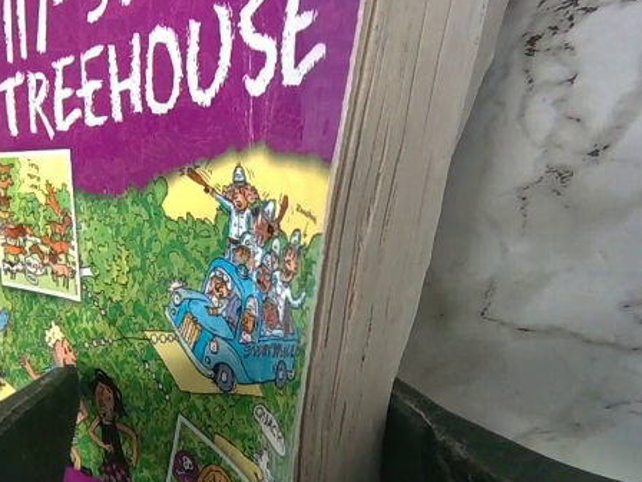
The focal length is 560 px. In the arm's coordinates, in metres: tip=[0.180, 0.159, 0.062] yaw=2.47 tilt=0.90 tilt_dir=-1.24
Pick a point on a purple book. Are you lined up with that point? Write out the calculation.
Purple book: pixel (166, 93)
Where the gripper would land if it went straight down: (220, 380)
Error right in the picture ≈ 0.002 m
Error up in the picture ≈ 0.072 m
Picture right, in the arm's axes = (cos(yaw), sin(yaw)) = (cos(2.47), sin(2.47)) = (-0.783, 0.622)
Picture up, in the arm's axes = (-sin(yaw), cos(yaw)) = (-0.622, -0.783)
Move = error right · picture right + error up · picture up = 0.002 · (-0.783, 0.622) + 0.072 · (-0.622, -0.783) = (-0.046, -0.055) m
New position = tip + move = (0.180, 0.159) + (-0.046, -0.055) = (0.134, 0.104) m
Length of the move = √((-0.046)² + (-0.055)²) = 0.072 m
Lined up (within 0.02 m)? 0.072 ≥ 0.02, so no
